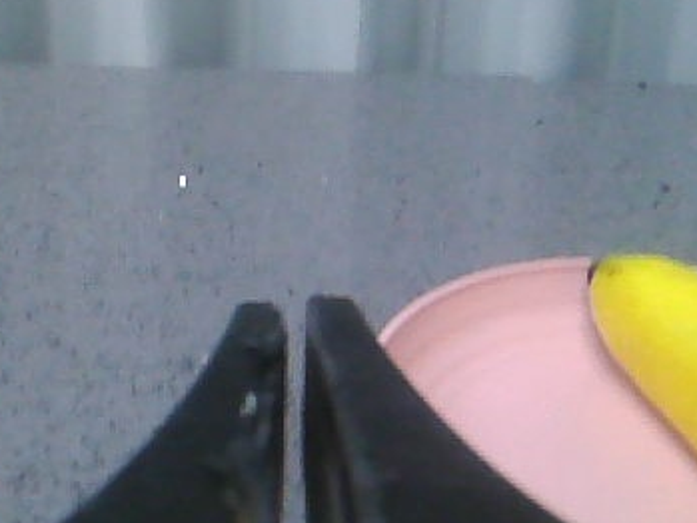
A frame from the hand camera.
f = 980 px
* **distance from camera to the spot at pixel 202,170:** 521mm
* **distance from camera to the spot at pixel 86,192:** 482mm
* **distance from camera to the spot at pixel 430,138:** 593mm
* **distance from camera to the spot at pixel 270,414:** 87mm
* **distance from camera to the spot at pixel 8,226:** 441mm
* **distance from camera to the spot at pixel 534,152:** 584mm
